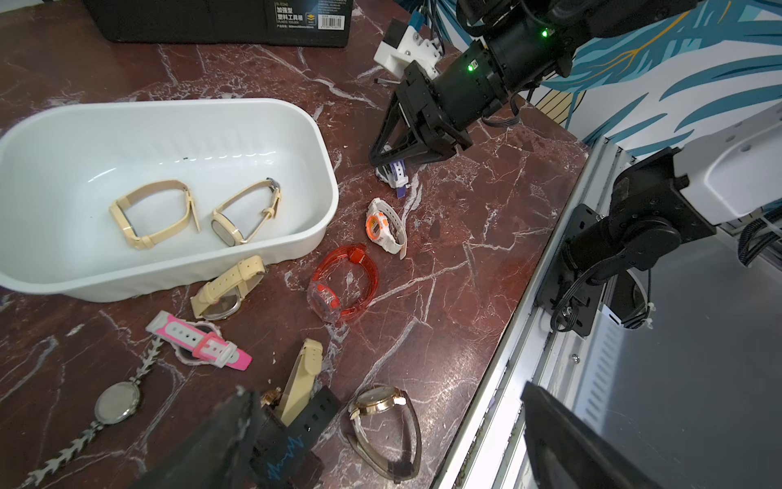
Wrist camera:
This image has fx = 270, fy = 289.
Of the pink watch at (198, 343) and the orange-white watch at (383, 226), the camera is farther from the orange-white watch.
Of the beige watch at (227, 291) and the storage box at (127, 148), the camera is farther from the storage box.
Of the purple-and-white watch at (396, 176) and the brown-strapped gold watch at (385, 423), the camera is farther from the purple-and-white watch.
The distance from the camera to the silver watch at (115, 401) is 207 mm.
